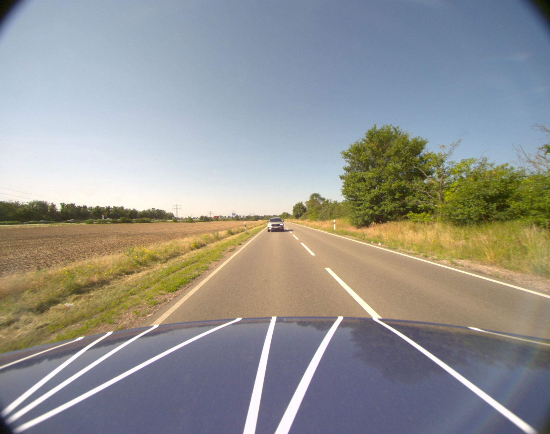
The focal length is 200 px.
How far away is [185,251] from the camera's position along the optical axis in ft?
32.8

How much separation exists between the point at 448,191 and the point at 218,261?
13823 mm

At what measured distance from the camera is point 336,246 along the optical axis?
1089cm

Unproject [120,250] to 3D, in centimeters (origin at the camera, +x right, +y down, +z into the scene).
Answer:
(-993, 214, 1257)

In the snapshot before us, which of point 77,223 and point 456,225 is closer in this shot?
point 456,225

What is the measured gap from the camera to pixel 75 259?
9365 mm

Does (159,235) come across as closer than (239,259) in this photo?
No

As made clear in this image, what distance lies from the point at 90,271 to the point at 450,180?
17.5 m

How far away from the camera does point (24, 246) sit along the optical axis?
539 inches

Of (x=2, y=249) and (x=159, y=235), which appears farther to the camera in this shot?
(x=159, y=235)

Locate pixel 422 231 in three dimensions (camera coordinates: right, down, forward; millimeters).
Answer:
(8225, 811, 10927)

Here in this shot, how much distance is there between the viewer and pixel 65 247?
532 inches

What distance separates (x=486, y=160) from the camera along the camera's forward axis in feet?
30.3

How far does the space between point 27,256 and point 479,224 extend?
73.7 feet

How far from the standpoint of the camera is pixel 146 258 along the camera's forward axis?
750 cm

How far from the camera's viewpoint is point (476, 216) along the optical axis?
898 cm

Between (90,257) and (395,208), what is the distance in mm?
19841

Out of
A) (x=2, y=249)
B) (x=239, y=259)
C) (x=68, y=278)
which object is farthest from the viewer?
(x=2, y=249)

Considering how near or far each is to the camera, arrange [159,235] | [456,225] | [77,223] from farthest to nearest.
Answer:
1. [77,223]
2. [159,235]
3. [456,225]

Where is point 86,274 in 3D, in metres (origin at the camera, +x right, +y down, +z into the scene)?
(-5.19, 1.58, 5.39)

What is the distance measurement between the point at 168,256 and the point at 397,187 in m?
15.0

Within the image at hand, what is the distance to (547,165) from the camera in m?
6.87

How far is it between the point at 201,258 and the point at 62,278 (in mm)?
4149
